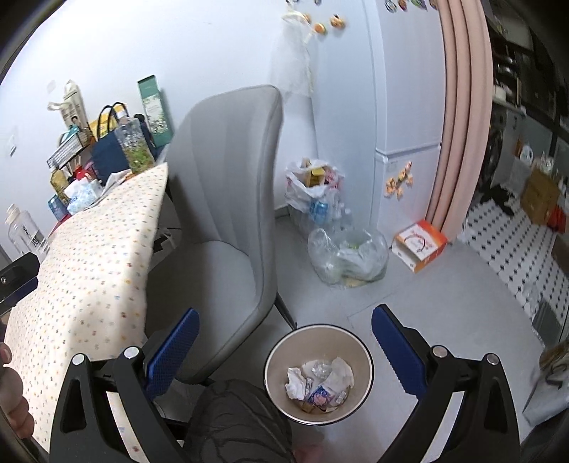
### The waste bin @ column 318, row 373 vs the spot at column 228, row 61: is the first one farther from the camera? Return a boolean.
false

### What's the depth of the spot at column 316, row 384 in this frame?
approximately 56.8 centimetres

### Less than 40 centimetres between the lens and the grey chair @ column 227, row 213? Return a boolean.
false

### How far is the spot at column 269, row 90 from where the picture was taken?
approximately 35.8 centimetres

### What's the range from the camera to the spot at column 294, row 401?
approximately 53.1 centimetres

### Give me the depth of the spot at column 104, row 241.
approximately 32.8 centimetres

